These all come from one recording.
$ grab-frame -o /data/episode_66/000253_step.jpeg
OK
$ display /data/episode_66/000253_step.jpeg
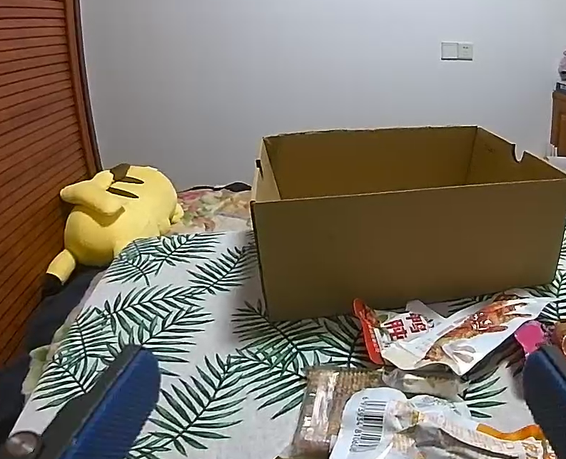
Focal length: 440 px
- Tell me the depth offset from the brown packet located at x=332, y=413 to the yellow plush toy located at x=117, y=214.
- The offset in depth of the yellow plush toy located at x=117, y=214 relative to the brown packet located at x=332, y=413 is 74.0 cm.
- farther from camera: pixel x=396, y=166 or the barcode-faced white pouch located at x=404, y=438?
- Given pixel x=396, y=166 and the barcode-faced white pouch located at x=404, y=438, the farther one from the lens is pixel x=396, y=166.
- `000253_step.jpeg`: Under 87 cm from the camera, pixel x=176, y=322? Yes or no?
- yes
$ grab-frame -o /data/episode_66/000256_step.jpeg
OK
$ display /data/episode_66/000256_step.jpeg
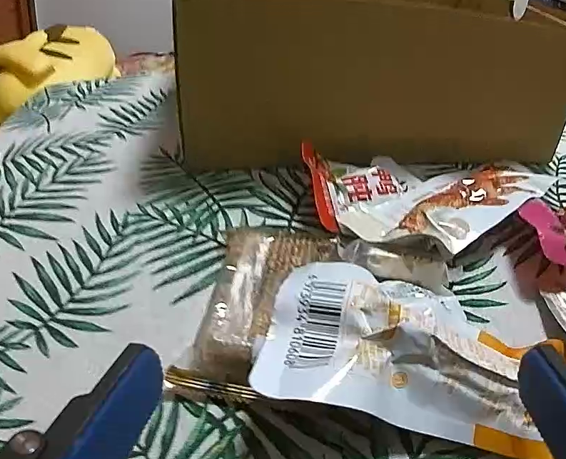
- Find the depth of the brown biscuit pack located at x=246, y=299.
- The brown biscuit pack located at x=246, y=299 has a depth from the camera of 18.6 cm.
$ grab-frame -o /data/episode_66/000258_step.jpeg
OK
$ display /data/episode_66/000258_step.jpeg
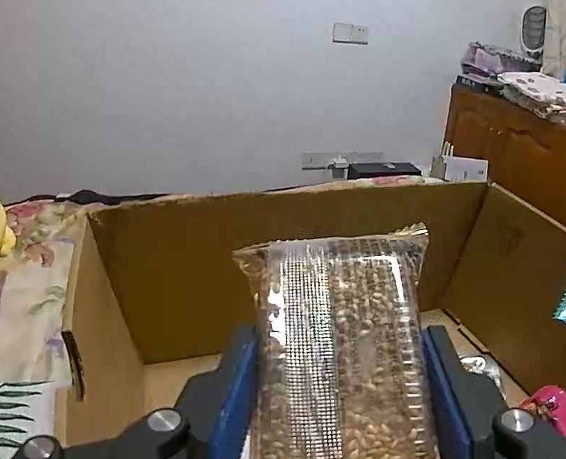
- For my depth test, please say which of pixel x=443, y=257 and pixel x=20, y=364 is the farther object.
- Looking at pixel x=443, y=257 and pixel x=20, y=364, the one further back is pixel x=20, y=364.
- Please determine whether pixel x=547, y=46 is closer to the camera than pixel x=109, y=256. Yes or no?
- no
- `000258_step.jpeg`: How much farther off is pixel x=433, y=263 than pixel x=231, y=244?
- Along the optical axis, pixel x=433, y=263 is offset behind pixel x=231, y=244 by 6.7 cm.
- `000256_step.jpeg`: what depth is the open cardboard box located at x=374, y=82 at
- The open cardboard box located at x=374, y=82 appears at a camera distance of 26.8 cm.
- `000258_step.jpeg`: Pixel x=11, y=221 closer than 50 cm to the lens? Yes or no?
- no
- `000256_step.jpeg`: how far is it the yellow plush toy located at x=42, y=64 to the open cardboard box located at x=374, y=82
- The yellow plush toy located at x=42, y=64 and the open cardboard box located at x=374, y=82 are 82.6 cm apart.
